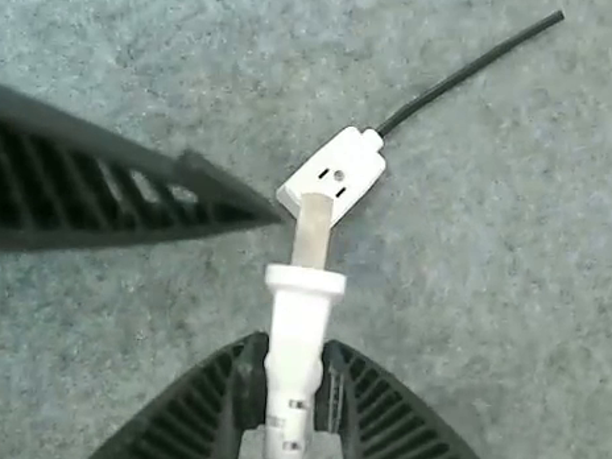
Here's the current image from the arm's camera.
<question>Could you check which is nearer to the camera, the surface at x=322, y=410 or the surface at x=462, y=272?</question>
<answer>surface at x=322, y=410</answer>
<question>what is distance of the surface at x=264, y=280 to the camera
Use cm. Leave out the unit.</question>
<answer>29.7</answer>
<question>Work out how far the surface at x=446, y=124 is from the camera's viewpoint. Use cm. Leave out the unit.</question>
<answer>32.0</answer>
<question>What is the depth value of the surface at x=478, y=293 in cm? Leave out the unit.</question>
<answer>32.0</answer>
